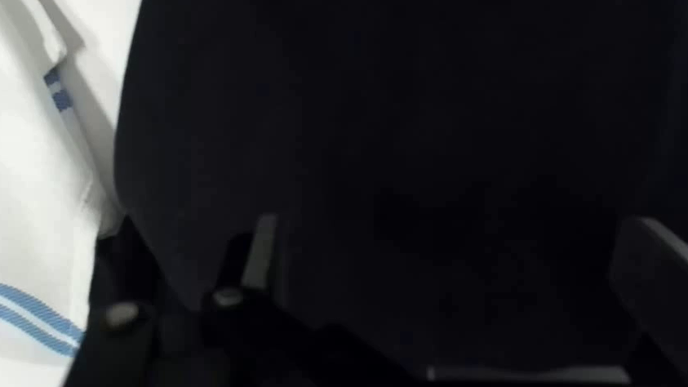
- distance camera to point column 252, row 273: 12.7 cm
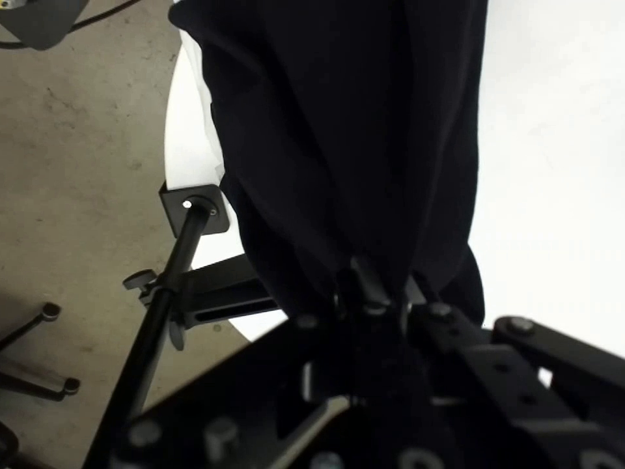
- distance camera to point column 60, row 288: 185.7 cm
